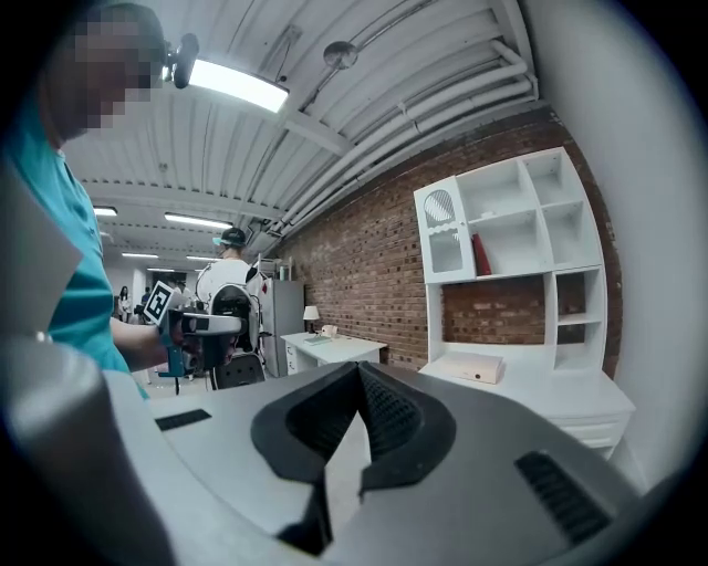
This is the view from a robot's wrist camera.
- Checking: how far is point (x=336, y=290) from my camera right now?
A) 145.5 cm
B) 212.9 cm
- B
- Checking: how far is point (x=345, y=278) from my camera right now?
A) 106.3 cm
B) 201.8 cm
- B
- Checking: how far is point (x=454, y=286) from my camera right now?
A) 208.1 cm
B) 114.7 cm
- B
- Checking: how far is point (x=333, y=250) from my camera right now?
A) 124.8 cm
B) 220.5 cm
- B
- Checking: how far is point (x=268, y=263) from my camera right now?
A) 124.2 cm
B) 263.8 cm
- B
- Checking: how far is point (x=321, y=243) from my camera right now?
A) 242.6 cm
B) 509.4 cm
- A
